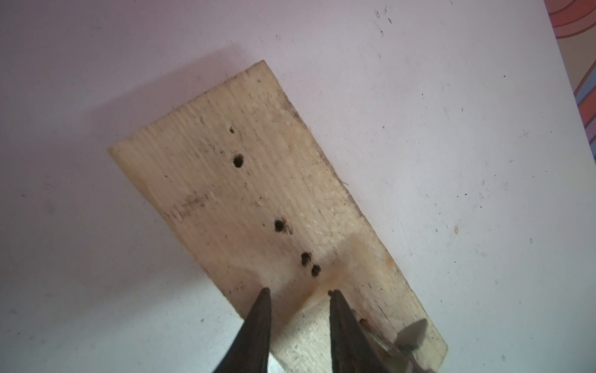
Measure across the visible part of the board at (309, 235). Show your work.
Real span ≈ 8.1 cm
Edge pixels: (222, 292), (357, 205)
Apparent span = √((357 - 222)² + (292 - 205)²) = 161 px
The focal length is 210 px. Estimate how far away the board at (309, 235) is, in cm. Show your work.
Distance from the camera = focal length · real span / apparent span = 210 · 8.1 / 161 = 10.6 cm
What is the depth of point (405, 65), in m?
0.193
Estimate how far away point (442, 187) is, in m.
0.197
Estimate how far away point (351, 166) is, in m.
0.164
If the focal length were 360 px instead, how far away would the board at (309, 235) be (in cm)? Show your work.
Distance from the camera = focal length · real span / apparent span = 360 · 8.1 / 161 = 18.1 cm
